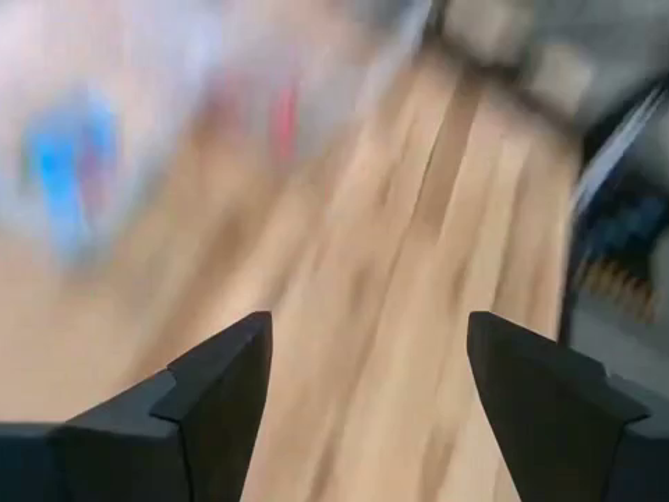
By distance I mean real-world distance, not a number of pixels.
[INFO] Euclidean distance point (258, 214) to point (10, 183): 22 centimeters
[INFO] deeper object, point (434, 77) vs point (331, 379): Point (434, 77)
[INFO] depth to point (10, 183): 39 centimeters
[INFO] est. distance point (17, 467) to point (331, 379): 41 centimeters
